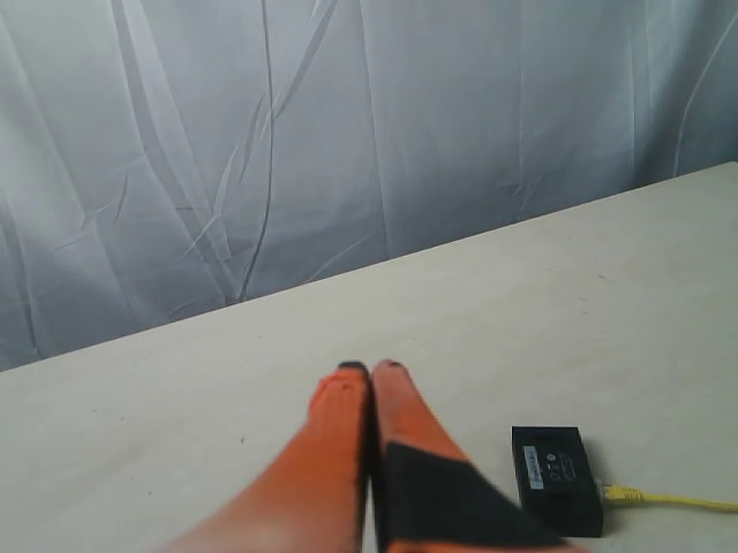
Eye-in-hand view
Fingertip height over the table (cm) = 30
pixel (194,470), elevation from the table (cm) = 0
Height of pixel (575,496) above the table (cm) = 3
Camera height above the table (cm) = 38
